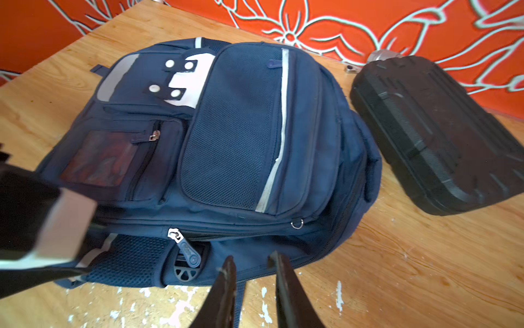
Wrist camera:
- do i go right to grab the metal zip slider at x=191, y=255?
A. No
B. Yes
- A
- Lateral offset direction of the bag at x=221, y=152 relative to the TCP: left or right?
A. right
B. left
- B
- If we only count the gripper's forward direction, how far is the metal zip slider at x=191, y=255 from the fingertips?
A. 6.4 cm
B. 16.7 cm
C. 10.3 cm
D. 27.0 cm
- A
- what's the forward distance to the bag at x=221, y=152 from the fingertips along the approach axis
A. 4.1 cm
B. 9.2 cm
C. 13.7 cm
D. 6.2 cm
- C
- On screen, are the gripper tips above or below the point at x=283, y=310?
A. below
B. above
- B
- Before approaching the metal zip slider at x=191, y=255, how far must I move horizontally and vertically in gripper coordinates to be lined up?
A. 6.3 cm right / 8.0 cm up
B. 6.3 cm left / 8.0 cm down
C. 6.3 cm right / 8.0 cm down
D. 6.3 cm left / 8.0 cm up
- B
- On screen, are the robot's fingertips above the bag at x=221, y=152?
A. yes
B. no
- B
